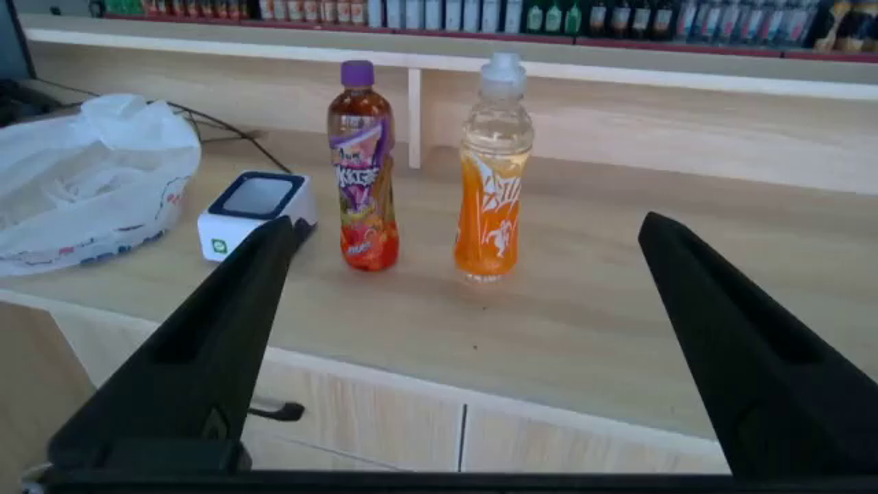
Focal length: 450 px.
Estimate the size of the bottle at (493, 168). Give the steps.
Actual size ≈ 21.3 cm
Endpoints: (478, 280), (509, 54)
Apparent size = √((509 - 478)² + (280 - 54)²) = 228 px
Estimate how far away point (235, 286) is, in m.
0.093
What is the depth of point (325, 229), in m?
0.564
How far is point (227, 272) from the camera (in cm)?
9.6
